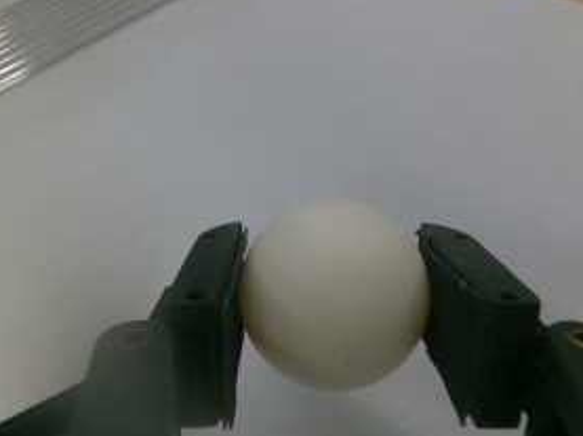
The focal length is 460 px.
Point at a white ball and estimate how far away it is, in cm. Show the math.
Location: (335, 289)
Edge pixels: (334, 201), (334, 388)
Span in pixels = 388 - 201 = 187 px
True span ~ 3.5 cm
Distance = focal length * true span / span in pixels = 460 * 3.5 / 187 = 8.6 cm
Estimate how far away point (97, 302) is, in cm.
18.1
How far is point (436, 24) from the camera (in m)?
0.286
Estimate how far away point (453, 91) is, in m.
0.246
